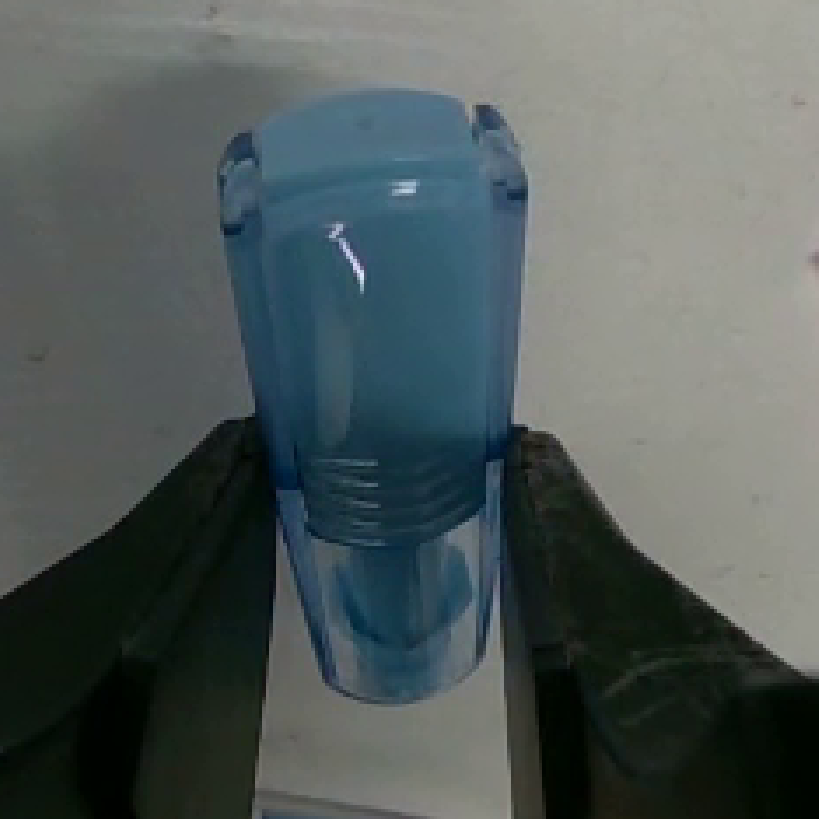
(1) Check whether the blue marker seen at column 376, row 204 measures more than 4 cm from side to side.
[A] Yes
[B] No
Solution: B
